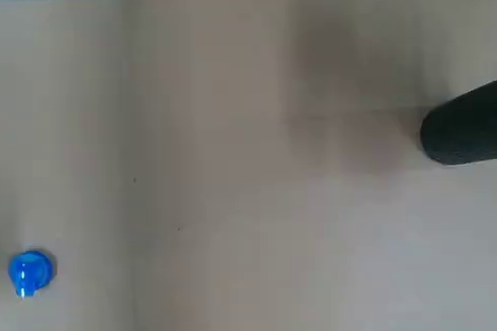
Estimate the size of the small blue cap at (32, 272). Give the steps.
Real span: about 6.2 cm
Edge pixels: (23, 252), (39, 288)
Apparent span = sqrt((39 - 23)^2 + (288 - 252)^2) = 39 px
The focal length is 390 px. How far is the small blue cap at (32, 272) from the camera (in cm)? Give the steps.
Distance = focal length * real span / apparent span = 390 * 6.2 / 39 = 62.0 cm
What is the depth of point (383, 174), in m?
0.623
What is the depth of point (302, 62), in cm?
62.0
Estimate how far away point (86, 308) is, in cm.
62.3
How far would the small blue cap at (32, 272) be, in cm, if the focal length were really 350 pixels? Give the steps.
Distance = focal length * real span / apparent span = 350 * 6.2 / 39 = 55.6 cm
